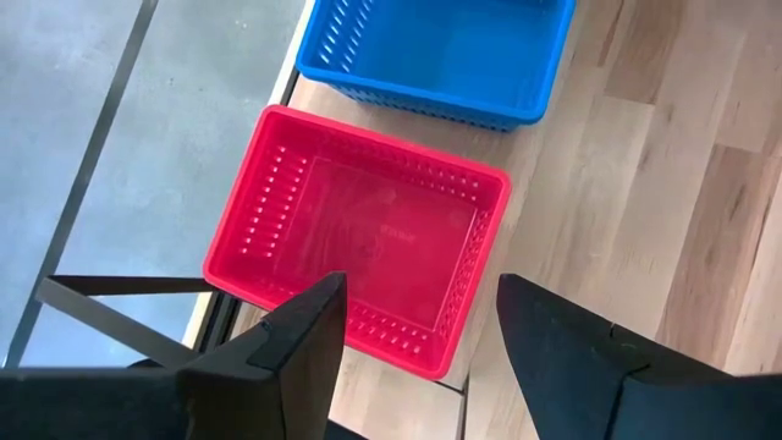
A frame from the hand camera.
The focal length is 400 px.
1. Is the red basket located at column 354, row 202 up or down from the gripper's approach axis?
Down
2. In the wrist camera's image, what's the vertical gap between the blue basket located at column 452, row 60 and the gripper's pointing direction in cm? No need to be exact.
Up: 7 cm
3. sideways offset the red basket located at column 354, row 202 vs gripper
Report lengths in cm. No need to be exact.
Left: 4 cm
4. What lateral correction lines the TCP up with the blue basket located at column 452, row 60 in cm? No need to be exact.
Right: 4 cm
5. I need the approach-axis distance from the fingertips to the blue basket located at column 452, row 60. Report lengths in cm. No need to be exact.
25 cm
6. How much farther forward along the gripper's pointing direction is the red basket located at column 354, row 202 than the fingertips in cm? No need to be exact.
20 cm
